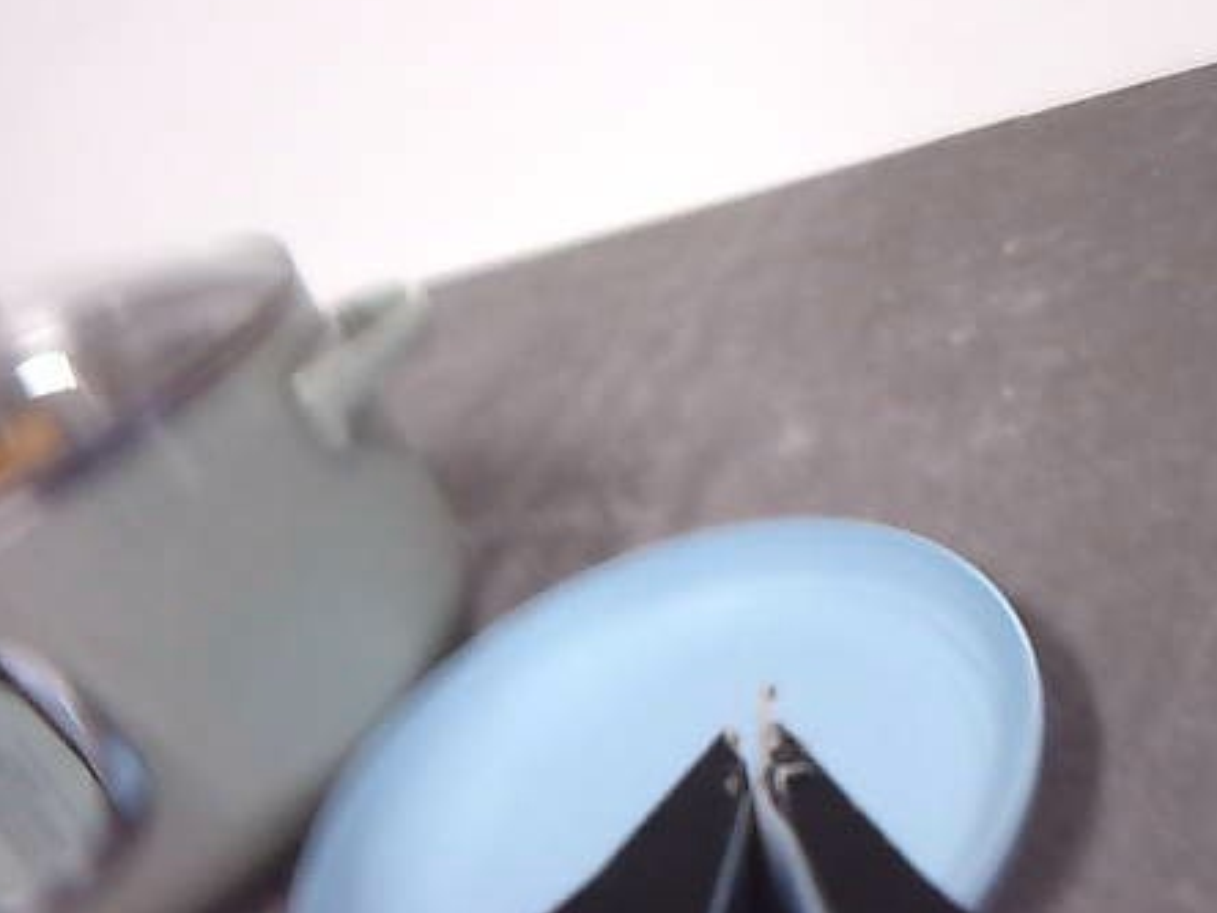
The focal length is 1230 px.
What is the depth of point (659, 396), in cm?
58.4
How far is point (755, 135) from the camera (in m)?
0.785
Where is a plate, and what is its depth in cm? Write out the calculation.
Pixel: (535, 747)
Edge pixels: (330, 800), (1039, 685)
Span in pixels = √((1039 − 330)² + (800 − 685)²) = 718 px
Real span ≈ 20.0 cm
Depth = focal length × real span ÷ span in pixels = 1230 × 20.0 ÷ 718 = 34.3 cm
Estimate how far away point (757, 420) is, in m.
0.524
